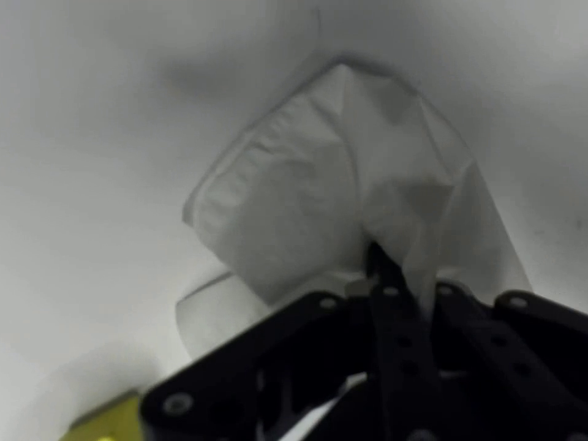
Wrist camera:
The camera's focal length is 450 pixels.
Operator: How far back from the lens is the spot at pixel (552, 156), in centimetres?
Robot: 17.5 centimetres
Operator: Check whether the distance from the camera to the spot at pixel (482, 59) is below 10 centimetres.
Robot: nope
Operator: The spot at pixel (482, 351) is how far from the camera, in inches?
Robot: 3.7 inches
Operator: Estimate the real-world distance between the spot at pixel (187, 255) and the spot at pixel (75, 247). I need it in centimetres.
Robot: 4.1 centimetres
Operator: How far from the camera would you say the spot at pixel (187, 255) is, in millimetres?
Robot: 169 millimetres
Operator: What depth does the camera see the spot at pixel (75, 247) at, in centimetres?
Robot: 16.8 centimetres
